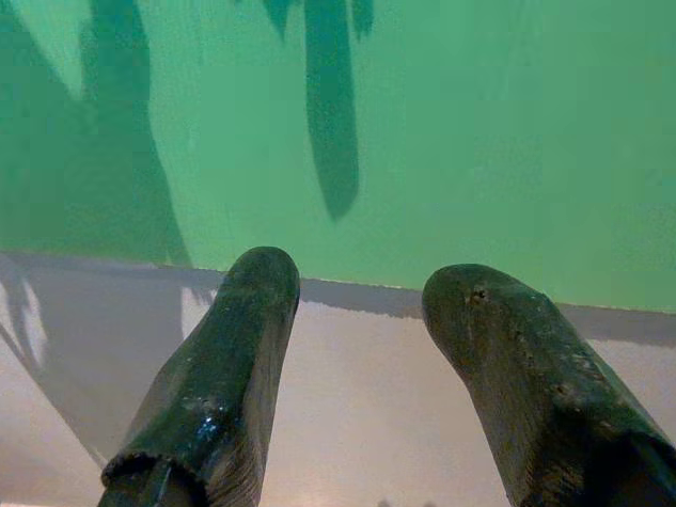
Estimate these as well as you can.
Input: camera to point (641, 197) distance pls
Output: 17.7cm.
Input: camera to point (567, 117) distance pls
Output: 16.0cm.
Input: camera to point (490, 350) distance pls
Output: 7.5cm.
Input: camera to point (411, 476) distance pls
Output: 41.4cm.
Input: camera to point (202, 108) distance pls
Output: 17.7cm.
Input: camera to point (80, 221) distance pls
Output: 22.8cm.
